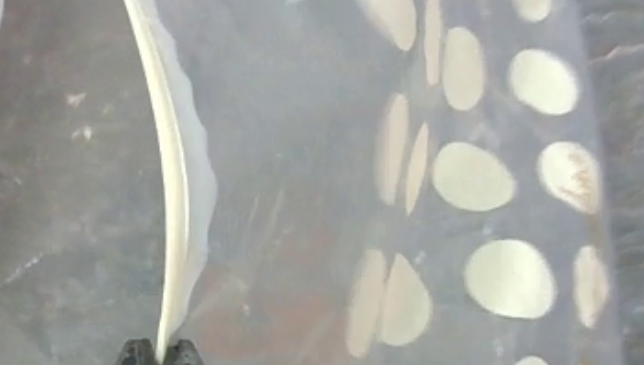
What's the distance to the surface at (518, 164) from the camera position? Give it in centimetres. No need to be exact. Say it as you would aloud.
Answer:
twenty-six centimetres
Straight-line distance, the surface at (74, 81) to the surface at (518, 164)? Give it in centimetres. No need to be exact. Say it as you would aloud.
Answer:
twenty-eight centimetres
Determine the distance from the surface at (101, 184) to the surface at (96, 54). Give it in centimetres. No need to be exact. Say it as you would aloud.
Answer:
eight centimetres
